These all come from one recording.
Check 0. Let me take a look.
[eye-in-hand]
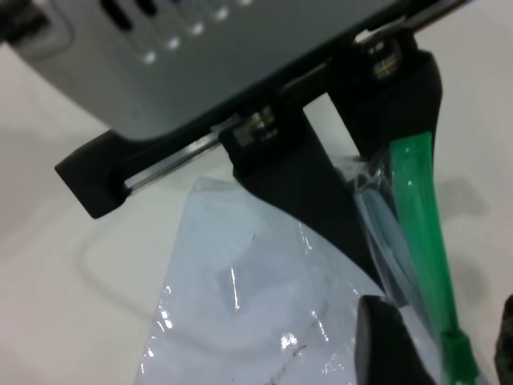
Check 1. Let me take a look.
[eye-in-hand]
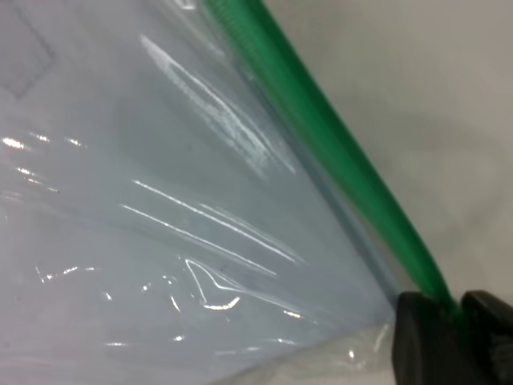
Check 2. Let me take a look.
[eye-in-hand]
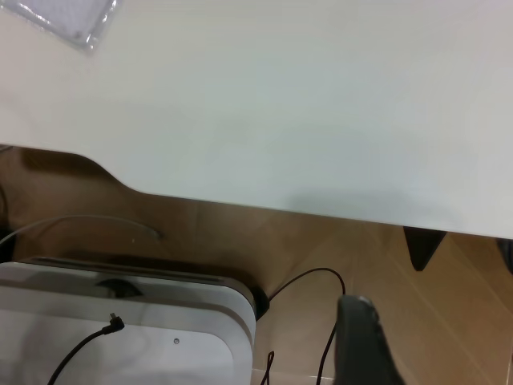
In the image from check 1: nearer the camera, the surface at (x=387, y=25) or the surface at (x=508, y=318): the surface at (x=508, y=318)
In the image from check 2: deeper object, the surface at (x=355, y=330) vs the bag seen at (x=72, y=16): the bag seen at (x=72, y=16)
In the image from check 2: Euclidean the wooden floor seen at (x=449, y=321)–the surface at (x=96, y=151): 96.8 cm
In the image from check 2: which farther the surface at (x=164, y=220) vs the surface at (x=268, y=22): the surface at (x=164, y=220)
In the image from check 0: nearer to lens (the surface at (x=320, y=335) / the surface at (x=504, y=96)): the surface at (x=320, y=335)
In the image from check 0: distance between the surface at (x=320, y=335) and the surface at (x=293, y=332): 1.4 cm
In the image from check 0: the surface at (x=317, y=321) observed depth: 25.7 cm
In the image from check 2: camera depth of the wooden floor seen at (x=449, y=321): 111.2 cm
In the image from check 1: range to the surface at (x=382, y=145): 16.6 cm
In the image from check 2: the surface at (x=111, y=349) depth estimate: 68.3 cm
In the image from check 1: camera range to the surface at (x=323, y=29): 18.3 cm
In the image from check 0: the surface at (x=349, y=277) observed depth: 26.3 cm
